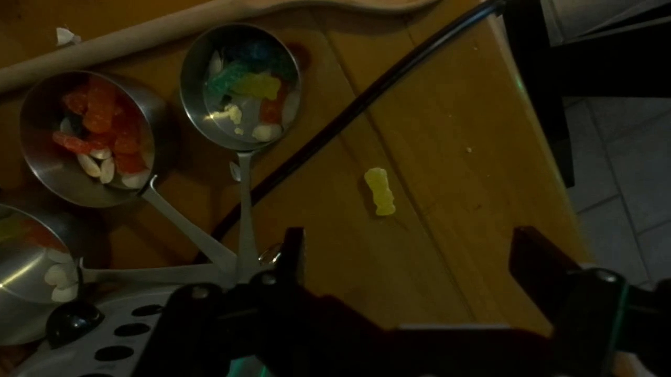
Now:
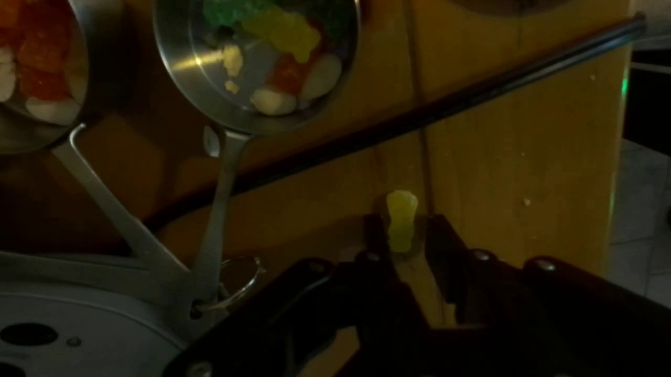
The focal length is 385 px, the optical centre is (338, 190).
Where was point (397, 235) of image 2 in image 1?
[382, 202]
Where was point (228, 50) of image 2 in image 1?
[231, 109]
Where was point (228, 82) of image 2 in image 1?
[236, 129]
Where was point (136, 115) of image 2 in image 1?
[186, 169]
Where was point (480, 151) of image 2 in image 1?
[419, 123]
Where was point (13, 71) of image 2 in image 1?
[112, 161]
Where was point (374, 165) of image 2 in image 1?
[348, 155]
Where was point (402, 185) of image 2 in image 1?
[373, 165]
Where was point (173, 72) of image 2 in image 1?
[198, 125]
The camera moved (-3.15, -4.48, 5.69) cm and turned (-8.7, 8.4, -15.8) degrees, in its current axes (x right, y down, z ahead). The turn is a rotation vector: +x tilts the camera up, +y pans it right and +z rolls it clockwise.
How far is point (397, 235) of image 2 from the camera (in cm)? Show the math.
In image 1: (382, 202)
Lens distortion: small
With the camera's turn undone = (382, 202) rotated by (8.7, -8.4, 15.8) degrees = (329, 148)
Disparity in y = 148 − 235 = -87 px
Pixels from centre = 148 − 190 = -42 px
Depth = (focal length × move down − pixels from centre × move ahead) / disparity = (385 × (-4.48) − (-42) × 5.69) / (-87) = (-1724.8 − (-238.98)) / (-87) = -1485.82 / (-87) = 17.1 cm
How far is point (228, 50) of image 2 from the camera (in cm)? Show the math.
In image 1: (231, 109)
Lens distortion: small
With the camera's turn undone = (231, 109) rotated by (8.7, -8.4, 15.8) degrees = (198, 2)
Disparity in y = 2 − 50 = -48 px
Pixels from centre = 2 − 190 = -188 px
Depth = (focal length × move down − pixels from centre × move ahead) / disparity = (385 × (-4.48) − (-188) × 5.69) / (-48) = (-1724.8 − (-1069.72)) / (-48) = -655.08 / (-48) = 13.6 cm
